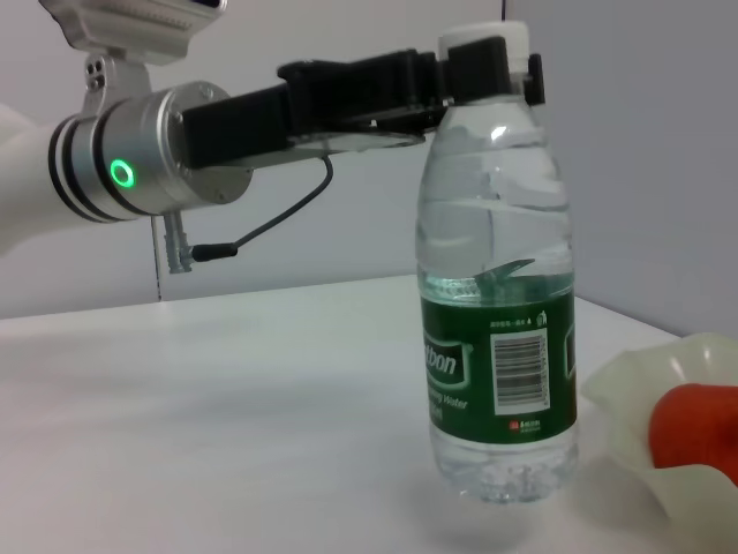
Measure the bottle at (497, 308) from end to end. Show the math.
Physical size: about 17.0 cm
Endpoints: (479, 24), (510, 502)
Size in the image = sqrt((510 - 479)^2 + (502 - 24)^2) = 479 px
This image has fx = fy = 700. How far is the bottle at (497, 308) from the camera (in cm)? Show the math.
Depth = focal length * physical size / size in the image = 700 * 17.0 / 479 = 24.8 cm
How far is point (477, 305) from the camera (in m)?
0.25
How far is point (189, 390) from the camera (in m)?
0.51
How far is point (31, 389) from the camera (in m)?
0.51
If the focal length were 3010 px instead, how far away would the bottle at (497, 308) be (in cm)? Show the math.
Depth = focal length * physical size / size in the image = 3010 * 17.0 / 479 = 106.8 cm
